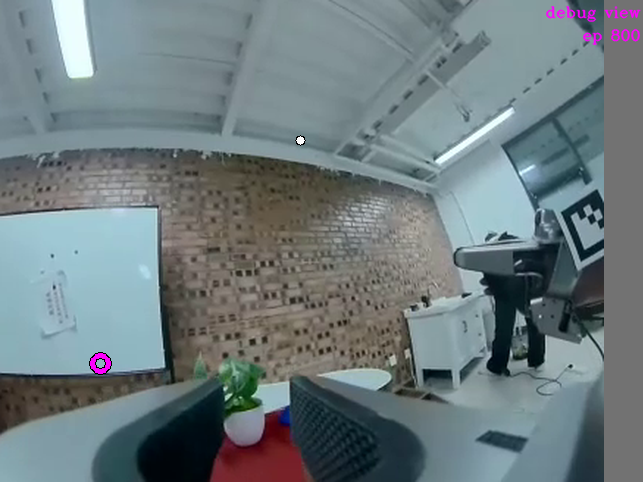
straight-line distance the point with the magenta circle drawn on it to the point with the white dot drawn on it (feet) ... 10.2
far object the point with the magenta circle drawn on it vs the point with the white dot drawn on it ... point with the white dot drawn on it
